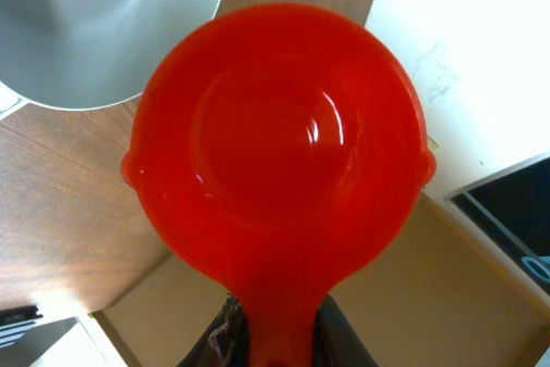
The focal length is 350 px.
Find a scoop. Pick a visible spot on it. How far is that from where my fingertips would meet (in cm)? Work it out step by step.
Where the fingertips would meet: pixel (284, 313), depth ≈ 9.5 cm
Scoop: pixel (279, 161), depth ≈ 9.4 cm
Ahead = object depth − fingertip depth = 9.4 − 9.5 = -0.1 cm
Right of the fingertips ≈ -0.1 cm
Down from the fingertips ≈ -4.1 cm
Distance = √(ahead² + right² + down²) = √((-0.1)² + (-0.1)² + (-4.1)²) = 4.1 cm
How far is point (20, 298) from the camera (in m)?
0.491
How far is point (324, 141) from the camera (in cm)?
9.5
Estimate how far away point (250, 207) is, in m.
0.094
